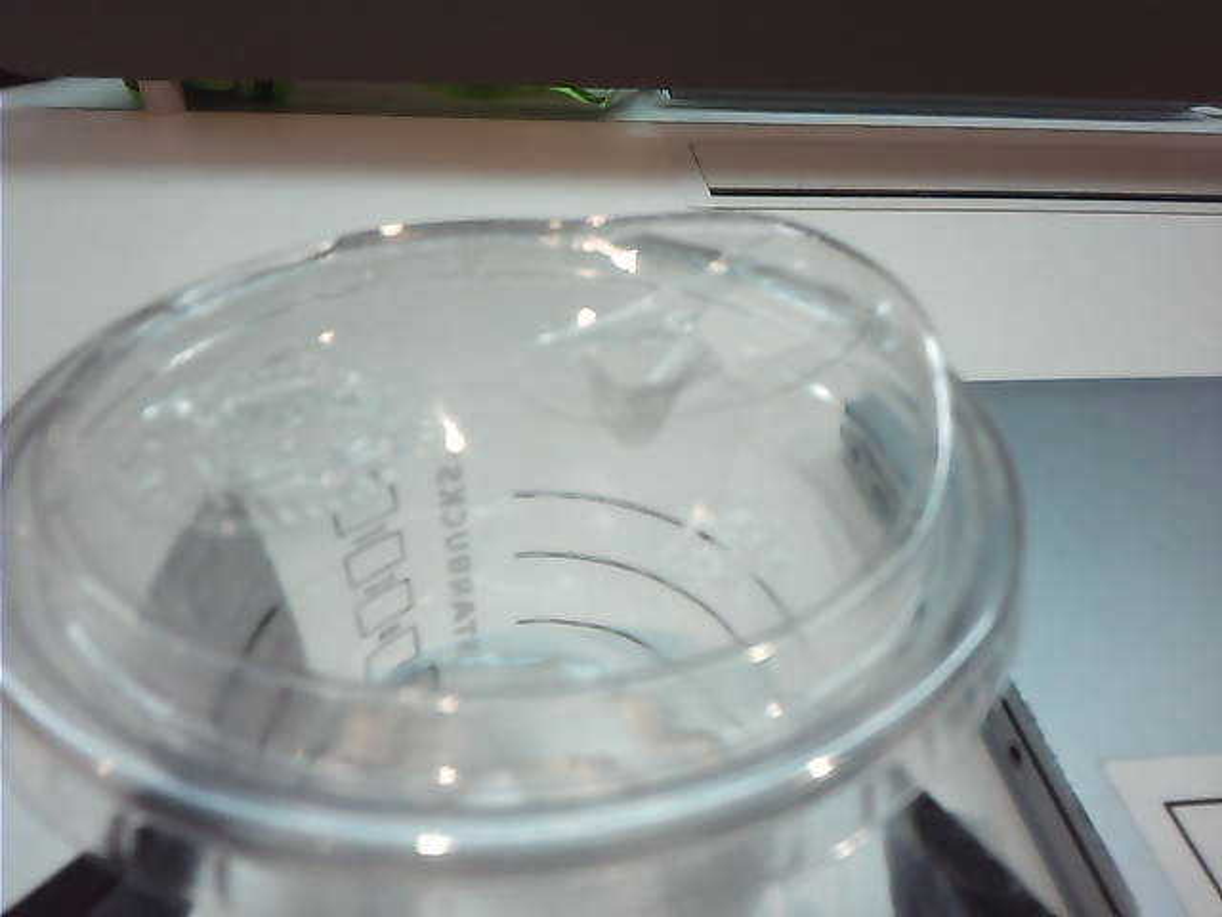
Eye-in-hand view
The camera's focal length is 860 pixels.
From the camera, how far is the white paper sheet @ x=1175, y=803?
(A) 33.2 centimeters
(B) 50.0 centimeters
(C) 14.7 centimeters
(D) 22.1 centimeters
C
